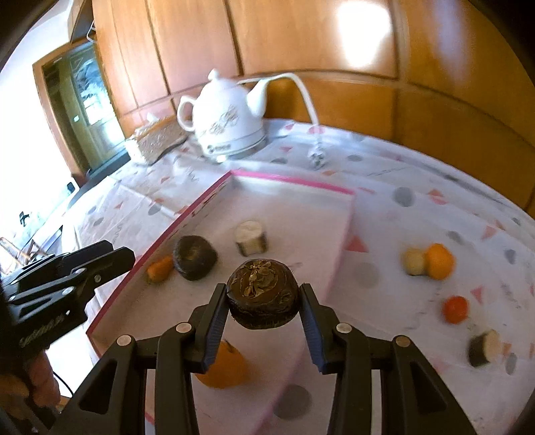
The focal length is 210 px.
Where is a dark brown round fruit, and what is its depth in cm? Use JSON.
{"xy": [262, 296], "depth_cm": 9.9}
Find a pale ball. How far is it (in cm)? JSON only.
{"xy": [414, 261], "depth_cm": 16.6}
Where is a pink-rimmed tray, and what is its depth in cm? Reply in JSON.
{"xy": [291, 182], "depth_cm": 26.2}
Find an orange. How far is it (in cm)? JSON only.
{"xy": [222, 368], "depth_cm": 11.2}
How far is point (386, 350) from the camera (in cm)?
6.3
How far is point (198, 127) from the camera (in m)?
0.366
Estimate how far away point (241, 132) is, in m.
0.363
